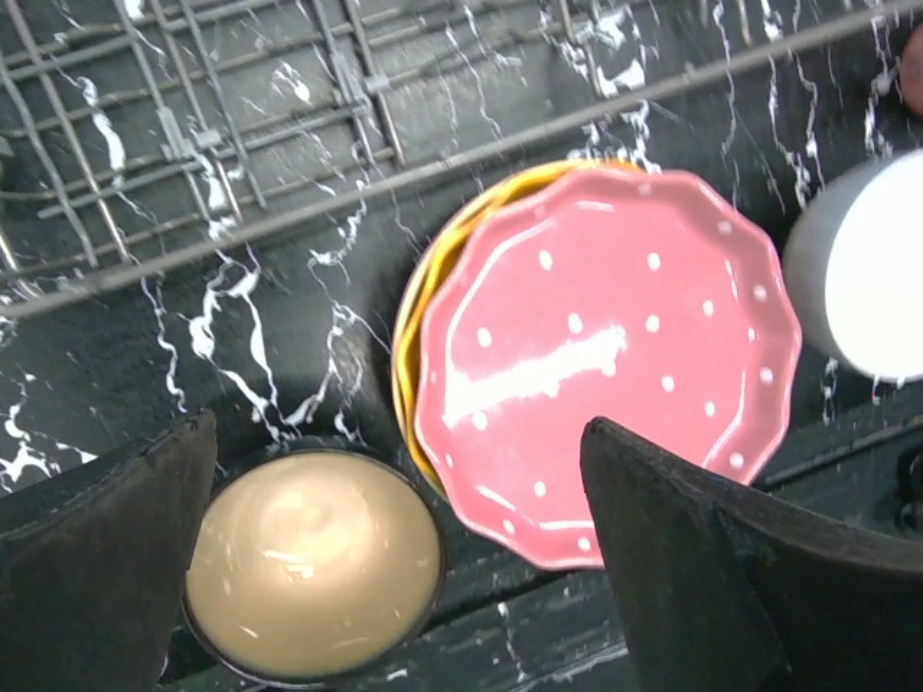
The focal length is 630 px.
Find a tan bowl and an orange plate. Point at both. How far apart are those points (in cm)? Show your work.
Tan bowl: at (313, 565), depth ≈ 34.0 cm
Orange plate: at (411, 325), depth ≈ 28.2 cm
Gap across the image ≈ 13.9 cm
Depth gap = 34.0 - 28.2 = 5.8 cm
Distance = √(gap across the image² + depth gap²) = √(13.9² + 5.8²) = 15.1 cm
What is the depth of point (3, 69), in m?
0.269
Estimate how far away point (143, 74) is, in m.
0.281
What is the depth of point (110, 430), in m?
0.318
